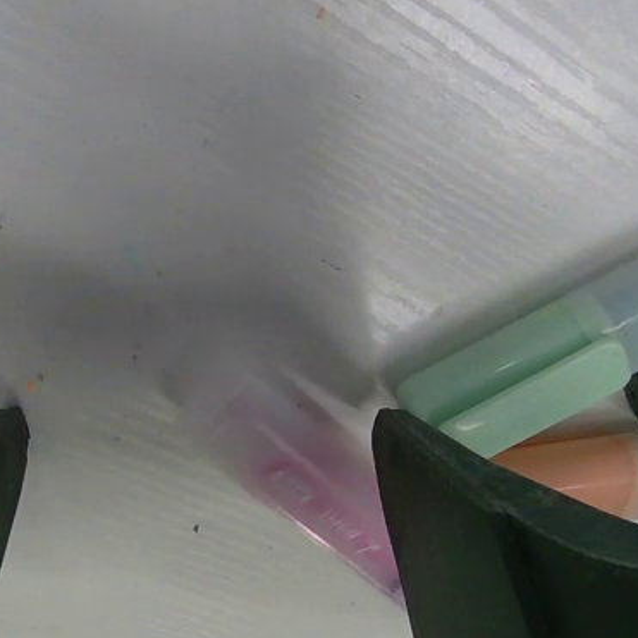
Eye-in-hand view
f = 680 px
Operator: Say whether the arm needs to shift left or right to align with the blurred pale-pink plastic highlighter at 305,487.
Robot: right
